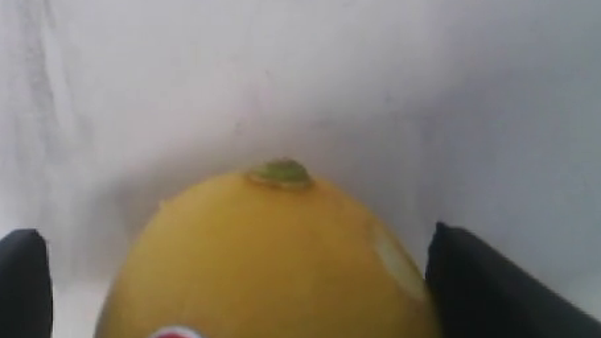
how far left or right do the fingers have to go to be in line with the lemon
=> Right: 3 mm.
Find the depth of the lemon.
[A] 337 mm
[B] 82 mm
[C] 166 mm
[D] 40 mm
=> B
